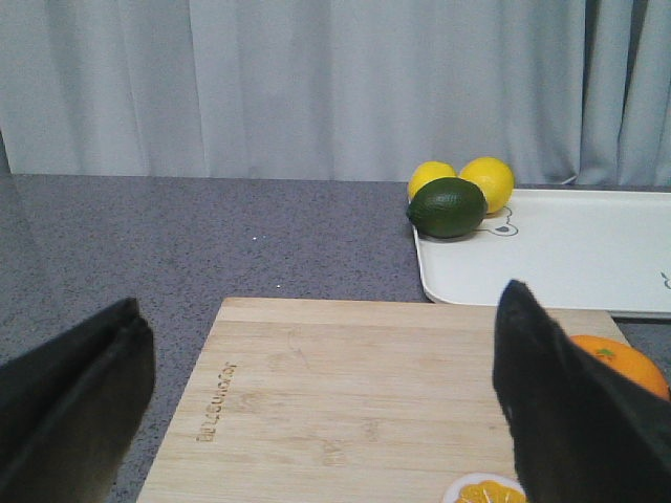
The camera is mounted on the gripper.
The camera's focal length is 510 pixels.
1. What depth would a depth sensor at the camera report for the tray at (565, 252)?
554 mm, roughly.
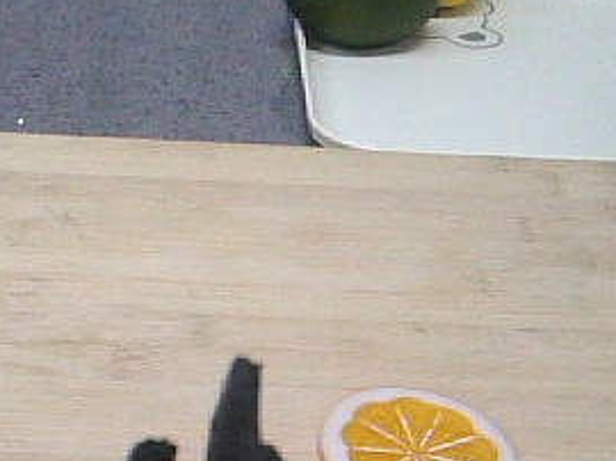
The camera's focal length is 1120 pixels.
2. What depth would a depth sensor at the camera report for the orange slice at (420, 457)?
332 mm, roughly.
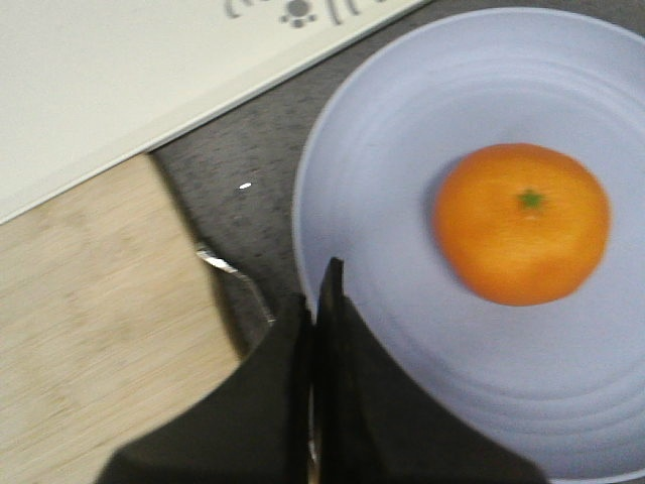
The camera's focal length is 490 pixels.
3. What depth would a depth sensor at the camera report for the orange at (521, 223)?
201 mm, roughly.
